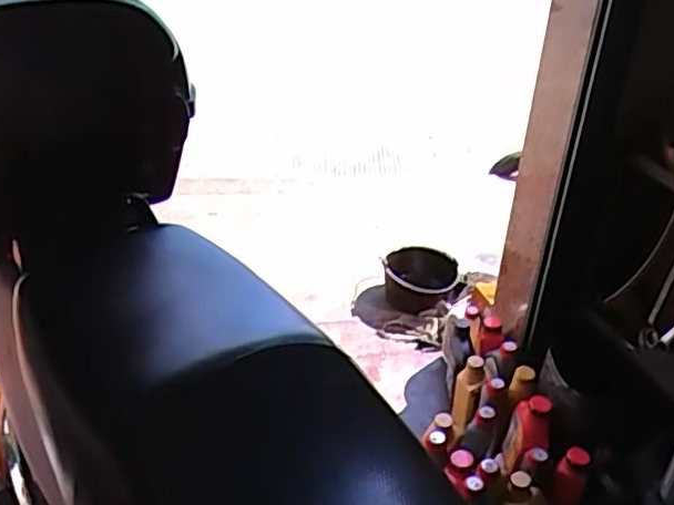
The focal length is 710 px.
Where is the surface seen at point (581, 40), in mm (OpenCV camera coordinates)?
(522, -454, 1485)

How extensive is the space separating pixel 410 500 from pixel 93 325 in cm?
42.1

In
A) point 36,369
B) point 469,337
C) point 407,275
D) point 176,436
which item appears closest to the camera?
point 176,436

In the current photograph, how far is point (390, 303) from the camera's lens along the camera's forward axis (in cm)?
234.7

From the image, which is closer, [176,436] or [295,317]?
[176,436]

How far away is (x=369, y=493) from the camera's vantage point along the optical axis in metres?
0.70

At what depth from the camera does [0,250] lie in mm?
935

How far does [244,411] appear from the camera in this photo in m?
0.75

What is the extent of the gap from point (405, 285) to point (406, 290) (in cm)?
1.9

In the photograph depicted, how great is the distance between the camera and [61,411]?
811mm

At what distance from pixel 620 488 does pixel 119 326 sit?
1.19m

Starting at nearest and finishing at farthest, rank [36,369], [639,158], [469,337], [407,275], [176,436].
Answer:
[176,436] < [36,369] < [639,158] < [469,337] < [407,275]

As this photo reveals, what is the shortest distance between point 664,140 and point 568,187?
0.23m

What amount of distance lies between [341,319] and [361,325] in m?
0.08

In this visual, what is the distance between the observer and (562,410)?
158.0 cm

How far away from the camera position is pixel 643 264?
4.976 feet

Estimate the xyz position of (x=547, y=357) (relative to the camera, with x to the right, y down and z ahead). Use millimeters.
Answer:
(503, 251, 1668)

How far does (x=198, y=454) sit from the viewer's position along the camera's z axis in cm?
72.4

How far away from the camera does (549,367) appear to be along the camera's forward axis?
1648 millimetres

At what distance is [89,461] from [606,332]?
3.917 ft

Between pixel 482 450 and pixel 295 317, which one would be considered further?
pixel 482 450

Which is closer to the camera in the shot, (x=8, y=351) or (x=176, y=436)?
(x=176, y=436)

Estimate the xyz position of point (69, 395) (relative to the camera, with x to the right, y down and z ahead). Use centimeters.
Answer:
(-30.0, 16.2, 81.7)
